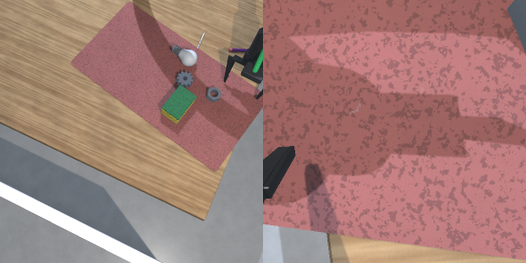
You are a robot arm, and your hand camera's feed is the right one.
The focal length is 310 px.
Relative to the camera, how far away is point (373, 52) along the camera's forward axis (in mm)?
138

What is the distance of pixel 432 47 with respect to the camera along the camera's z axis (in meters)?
0.136

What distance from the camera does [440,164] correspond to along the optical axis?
0.459 feet

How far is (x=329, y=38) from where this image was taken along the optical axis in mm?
139

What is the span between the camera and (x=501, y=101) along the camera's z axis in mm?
136

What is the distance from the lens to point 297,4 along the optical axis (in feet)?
0.456

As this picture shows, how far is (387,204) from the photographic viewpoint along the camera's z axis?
0.470 feet
